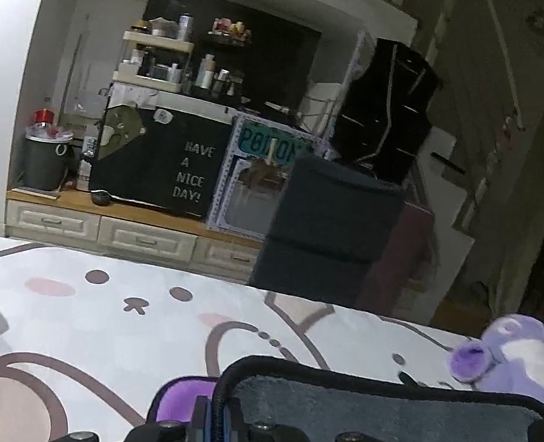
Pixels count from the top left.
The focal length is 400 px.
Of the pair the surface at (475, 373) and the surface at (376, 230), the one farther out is the surface at (376, 230).
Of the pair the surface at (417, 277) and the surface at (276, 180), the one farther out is the surface at (417, 277).
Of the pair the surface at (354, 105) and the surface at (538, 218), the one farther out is the surface at (538, 218).
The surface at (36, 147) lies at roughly 1.70 metres from the camera.
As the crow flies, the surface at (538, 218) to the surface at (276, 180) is 2.06 metres.
